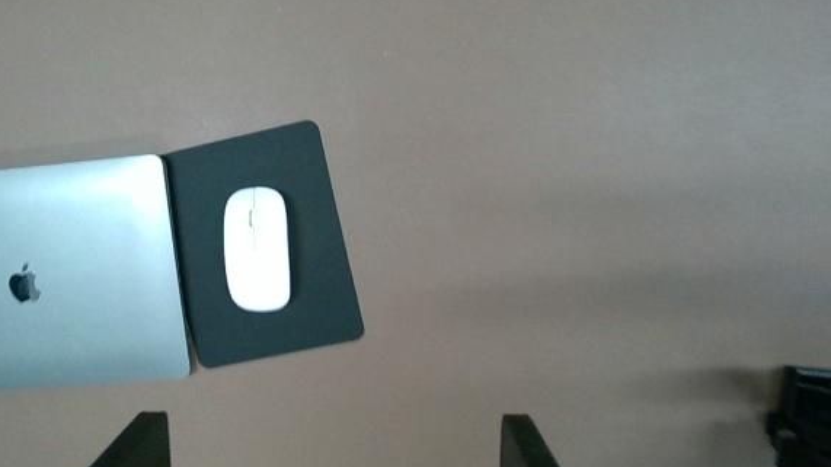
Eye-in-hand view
From the hand's current position, the white mouse seen at 256,259 is to the left.
The approach-axis offset between the TCP and the white mouse seen at 256,259 is 13 inches.
